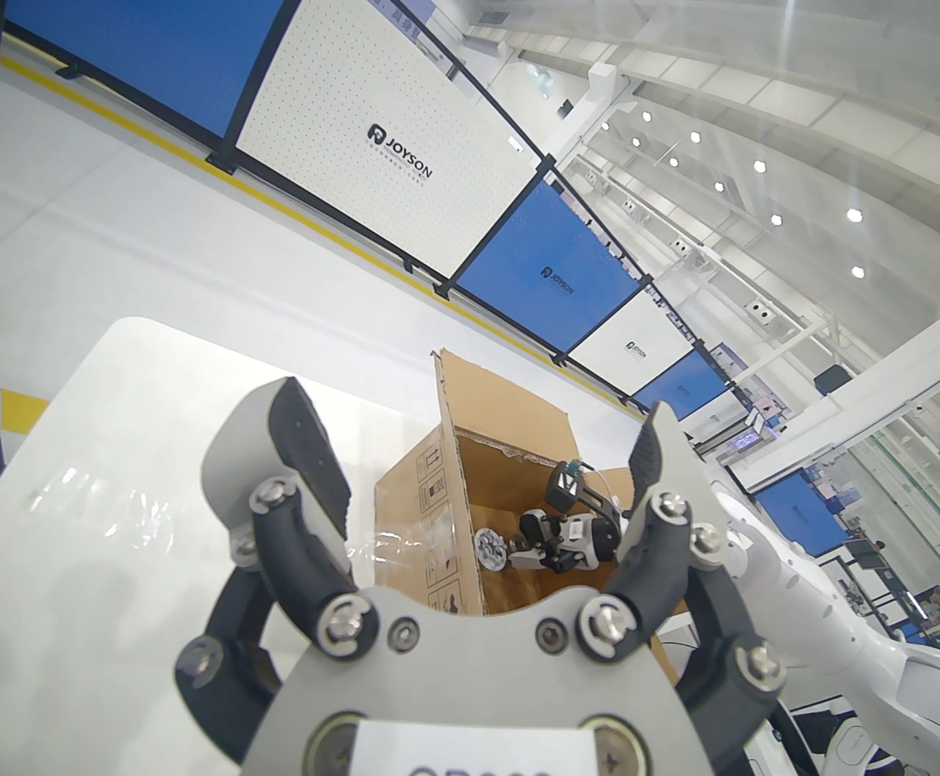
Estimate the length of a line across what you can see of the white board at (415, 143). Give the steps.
Actual size ≈ 144.3 cm
Endpoints: (274, 57), (510, 201)
Size in the image = √((510 − 274)² + (201 − 57)²) = 276 px
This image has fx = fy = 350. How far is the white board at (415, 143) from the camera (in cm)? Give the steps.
Distance from the camera = focal length × actual size / size in the image = 350 × 144.3 / 276 = 183.0 cm
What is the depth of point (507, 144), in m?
2.050
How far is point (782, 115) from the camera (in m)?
4.020
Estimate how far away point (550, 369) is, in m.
3.285
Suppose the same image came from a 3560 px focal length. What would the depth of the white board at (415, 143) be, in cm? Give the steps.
Distance from the camera = focal length × actual size / size in the image = 3560 × 144.3 / 276 = 1861.3 cm
